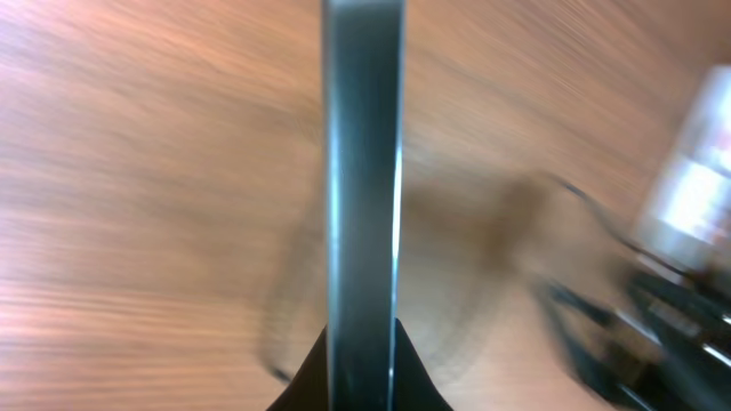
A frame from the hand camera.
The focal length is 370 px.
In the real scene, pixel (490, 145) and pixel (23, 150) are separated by 277 millimeters, point to point.
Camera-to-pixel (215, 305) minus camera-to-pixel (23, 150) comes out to 63 millimeters.
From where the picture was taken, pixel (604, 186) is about 369 millimeters away.
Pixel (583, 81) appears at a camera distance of 308 millimeters.
